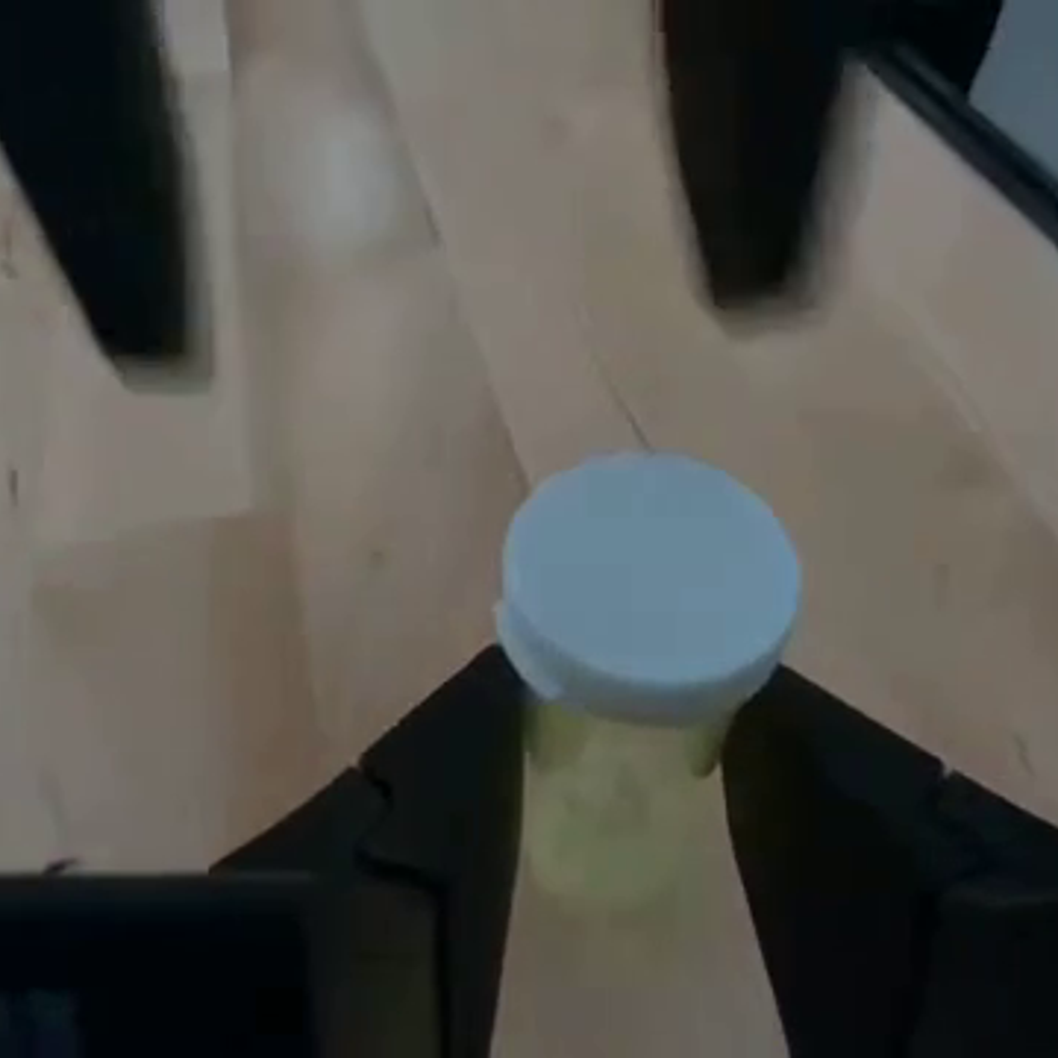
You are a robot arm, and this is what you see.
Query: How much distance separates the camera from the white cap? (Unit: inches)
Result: 3.5
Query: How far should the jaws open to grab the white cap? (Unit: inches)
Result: 1.0
